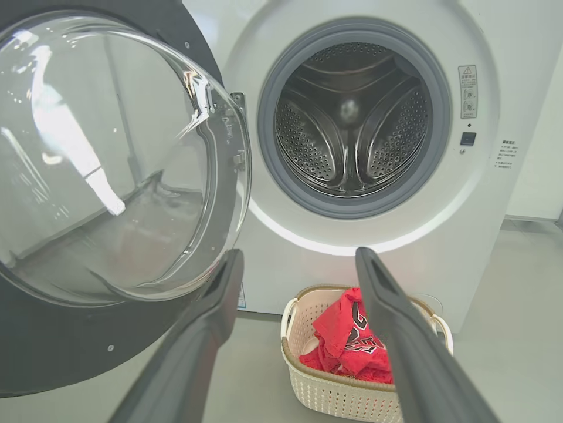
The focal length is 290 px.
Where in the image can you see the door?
(66,194)

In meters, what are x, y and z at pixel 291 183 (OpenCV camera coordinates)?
(0.019, -0.051, 0.544)

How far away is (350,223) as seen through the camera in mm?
545

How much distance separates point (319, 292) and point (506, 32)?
529 millimetres

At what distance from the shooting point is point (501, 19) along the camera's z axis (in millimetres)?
367

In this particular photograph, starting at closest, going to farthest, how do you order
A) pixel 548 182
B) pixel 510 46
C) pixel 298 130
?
pixel 510 46, pixel 298 130, pixel 548 182

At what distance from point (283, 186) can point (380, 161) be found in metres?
0.179

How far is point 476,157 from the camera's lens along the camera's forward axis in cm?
44.6

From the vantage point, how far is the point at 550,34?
0.363 meters

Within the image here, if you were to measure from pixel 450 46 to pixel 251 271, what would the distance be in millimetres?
521

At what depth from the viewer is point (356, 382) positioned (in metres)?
0.413

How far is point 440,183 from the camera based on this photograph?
0.478m

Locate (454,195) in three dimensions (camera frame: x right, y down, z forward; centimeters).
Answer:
(29.6, -2.7, 47.6)

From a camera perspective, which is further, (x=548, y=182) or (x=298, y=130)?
(x=548, y=182)

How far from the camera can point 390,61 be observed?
1.576 ft

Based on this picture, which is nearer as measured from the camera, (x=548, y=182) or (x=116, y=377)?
(x=116, y=377)

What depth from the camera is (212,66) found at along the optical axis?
16.09 inches

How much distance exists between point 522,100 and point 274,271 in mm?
511
